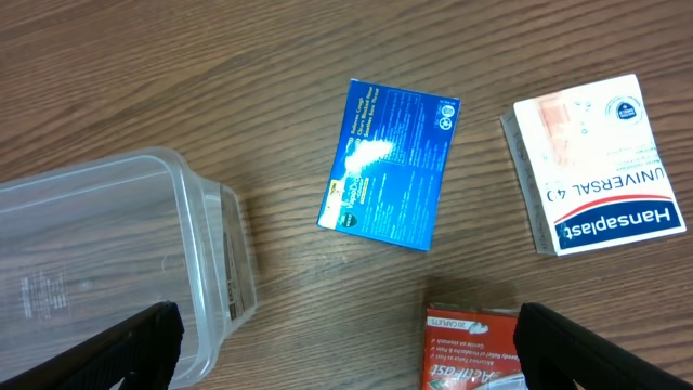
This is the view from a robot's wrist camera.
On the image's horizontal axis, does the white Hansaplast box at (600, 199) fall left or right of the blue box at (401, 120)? Right
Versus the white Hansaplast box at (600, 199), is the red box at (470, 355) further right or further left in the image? Left
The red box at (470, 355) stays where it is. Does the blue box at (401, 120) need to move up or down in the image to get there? Down
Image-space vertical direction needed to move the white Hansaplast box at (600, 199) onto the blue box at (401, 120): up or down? Up
